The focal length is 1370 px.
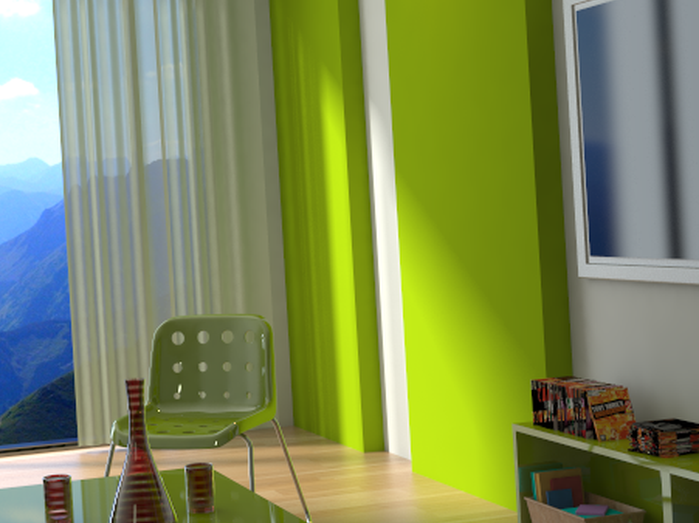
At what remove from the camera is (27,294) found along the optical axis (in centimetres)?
1249

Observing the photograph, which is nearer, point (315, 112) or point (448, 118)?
point (448, 118)

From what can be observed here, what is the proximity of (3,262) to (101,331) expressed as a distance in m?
6.23

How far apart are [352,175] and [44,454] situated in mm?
2002

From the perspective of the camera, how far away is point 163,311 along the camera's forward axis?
21.9 ft

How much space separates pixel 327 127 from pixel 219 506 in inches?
118

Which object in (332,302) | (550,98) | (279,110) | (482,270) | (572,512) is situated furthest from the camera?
(279,110)

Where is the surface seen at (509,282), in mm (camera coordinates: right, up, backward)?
(552, -71, -4934)

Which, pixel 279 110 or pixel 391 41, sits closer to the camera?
pixel 391 41

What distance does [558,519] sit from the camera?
4399mm

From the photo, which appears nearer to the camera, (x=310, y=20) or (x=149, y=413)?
(x=149, y=413)

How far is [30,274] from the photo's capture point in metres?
12.5

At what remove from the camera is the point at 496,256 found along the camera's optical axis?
500 cm

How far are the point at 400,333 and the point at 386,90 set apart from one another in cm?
105

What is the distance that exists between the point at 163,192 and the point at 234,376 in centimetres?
201

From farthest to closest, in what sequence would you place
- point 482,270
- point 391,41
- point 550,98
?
point 391,41, point 482,270, point 550,98

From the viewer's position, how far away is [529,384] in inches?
191

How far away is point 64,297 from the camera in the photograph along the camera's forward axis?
494 inches

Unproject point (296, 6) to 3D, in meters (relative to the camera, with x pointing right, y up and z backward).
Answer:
(-0.25, 1.23, -6.62)

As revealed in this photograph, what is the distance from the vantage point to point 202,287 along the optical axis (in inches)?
264

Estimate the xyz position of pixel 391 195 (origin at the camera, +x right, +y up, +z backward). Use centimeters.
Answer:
(18, 29, -603)

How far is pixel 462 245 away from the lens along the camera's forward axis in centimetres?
523

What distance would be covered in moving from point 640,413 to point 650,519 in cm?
32
